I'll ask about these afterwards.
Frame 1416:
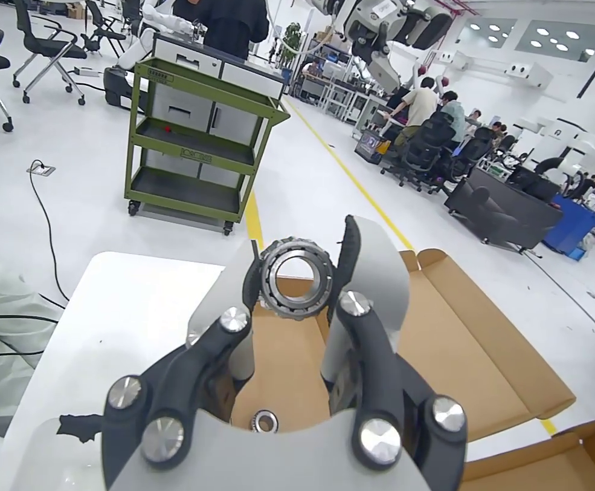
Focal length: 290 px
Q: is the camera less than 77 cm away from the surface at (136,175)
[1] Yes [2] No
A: [2] No
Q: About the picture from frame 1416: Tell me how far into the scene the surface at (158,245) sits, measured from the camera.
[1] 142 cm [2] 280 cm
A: [1] 142 cm
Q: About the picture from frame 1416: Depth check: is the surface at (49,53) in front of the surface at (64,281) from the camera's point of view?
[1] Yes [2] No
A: [2] No
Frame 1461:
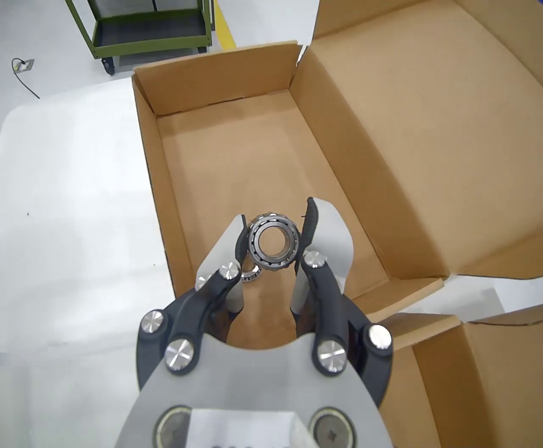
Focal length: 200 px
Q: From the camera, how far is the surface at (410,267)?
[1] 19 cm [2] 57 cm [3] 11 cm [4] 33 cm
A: [1] 19 cm
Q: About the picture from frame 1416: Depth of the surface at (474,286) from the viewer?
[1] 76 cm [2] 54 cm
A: [2] 54 cm
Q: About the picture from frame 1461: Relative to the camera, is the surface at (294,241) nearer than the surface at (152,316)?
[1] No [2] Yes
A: [1] No
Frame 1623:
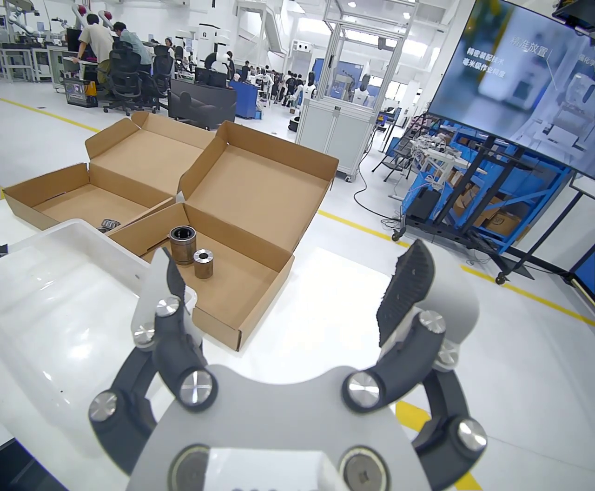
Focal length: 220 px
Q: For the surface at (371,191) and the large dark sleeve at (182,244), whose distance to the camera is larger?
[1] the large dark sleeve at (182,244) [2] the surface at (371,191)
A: [2] the surface at (371,191)
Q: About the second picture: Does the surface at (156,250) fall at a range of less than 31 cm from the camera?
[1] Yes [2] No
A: [1] Yes
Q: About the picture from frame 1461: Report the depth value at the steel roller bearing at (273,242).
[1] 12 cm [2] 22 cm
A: [2] 22 cm
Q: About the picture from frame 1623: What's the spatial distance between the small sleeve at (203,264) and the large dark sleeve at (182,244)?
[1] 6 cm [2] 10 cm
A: [1] 6 cm
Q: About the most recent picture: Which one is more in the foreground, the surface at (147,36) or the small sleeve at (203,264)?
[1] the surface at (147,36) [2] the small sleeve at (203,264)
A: [2] the small sleeve at (203,264)
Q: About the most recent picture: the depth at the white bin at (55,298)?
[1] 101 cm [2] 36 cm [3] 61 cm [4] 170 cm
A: [2] 36 cm
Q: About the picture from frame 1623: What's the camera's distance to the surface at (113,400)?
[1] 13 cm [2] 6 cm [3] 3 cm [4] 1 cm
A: [2] 6 cm
